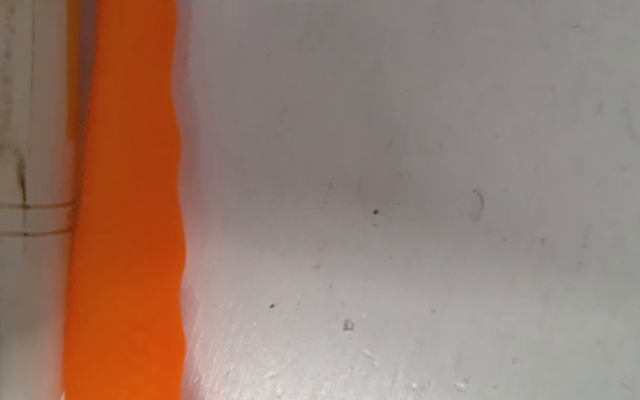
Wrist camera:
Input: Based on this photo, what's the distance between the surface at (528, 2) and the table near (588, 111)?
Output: 3.4 cm
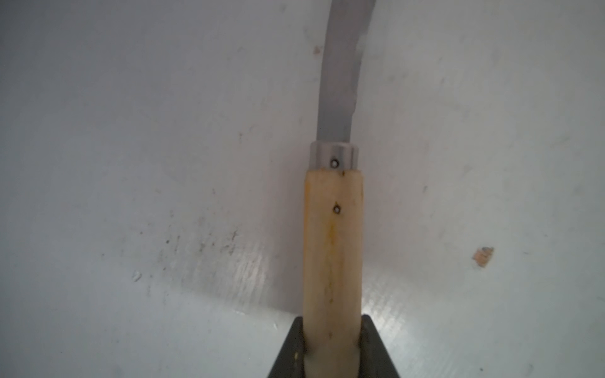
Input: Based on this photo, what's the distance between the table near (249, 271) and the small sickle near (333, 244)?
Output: 5.1 cm
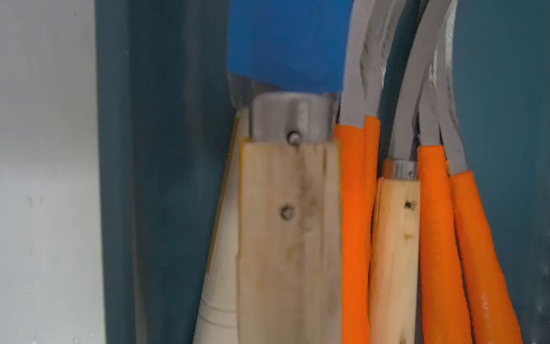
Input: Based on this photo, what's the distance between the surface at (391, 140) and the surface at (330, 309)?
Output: 11.7 cm
